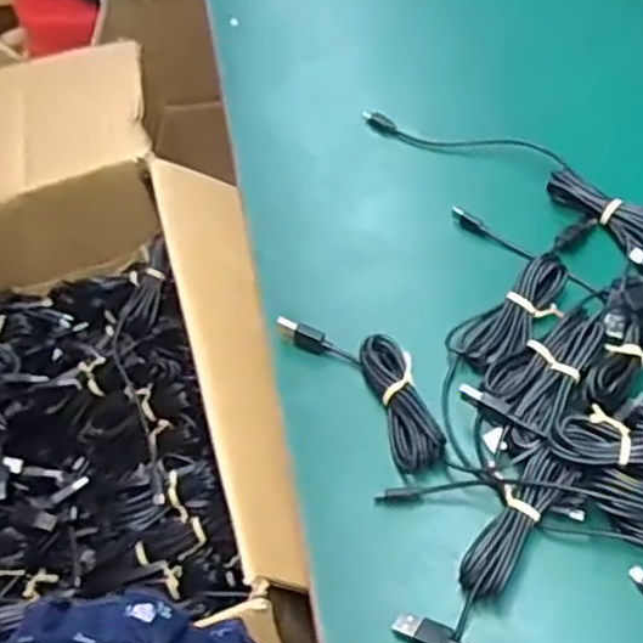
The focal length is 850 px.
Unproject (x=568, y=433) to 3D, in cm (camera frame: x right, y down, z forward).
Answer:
(13.0, 5.9, 42.6)

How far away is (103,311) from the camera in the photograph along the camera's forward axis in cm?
73.4

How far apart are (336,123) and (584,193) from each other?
19.0 cm

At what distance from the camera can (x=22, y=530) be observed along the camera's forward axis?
660mm

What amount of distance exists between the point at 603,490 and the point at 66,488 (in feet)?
1.42

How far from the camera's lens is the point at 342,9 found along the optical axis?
708mm

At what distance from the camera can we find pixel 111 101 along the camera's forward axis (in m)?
0.74

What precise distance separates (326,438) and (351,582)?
87mm

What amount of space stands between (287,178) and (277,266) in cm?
6.8

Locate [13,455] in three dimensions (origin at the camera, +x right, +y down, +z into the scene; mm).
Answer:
(-228, 104, 671)

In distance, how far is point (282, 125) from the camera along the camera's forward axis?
2.088 ft

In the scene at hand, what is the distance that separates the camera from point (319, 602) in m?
0.45

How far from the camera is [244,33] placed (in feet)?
2.32

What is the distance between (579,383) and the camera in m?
0.46

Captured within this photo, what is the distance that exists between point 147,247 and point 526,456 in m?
0.40

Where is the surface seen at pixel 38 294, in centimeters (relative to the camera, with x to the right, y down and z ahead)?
(-23.4, -1.9, 76.3)

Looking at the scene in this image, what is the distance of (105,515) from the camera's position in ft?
2.21
